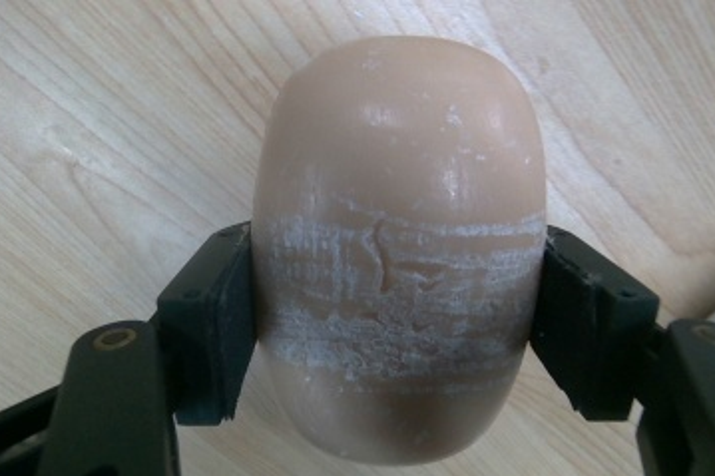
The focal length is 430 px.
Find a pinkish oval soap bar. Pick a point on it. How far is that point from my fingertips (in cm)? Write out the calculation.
Where the fingertips would meet: at (398, 263), depth ≈ 11.2 cm
Pinkish oval soap bar: at (401, 224), depth ≈ 6.1 cm
Forward = object depth - fingertip depth = 6.1 - 11.2 = -5.1 cm
Right of the fingertips ≈ -0.4 cm
Down from the fingertips ≈ -0.9 cm
Distance = sqrt(forward^2 + right^2 + down^2) = sqrt((-5.1)^2 + (-0.4)^2 + (-0.9)^2) = 5.2 cm
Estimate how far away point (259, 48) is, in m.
0.11
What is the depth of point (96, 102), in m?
0.12
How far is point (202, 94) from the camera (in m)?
0.12
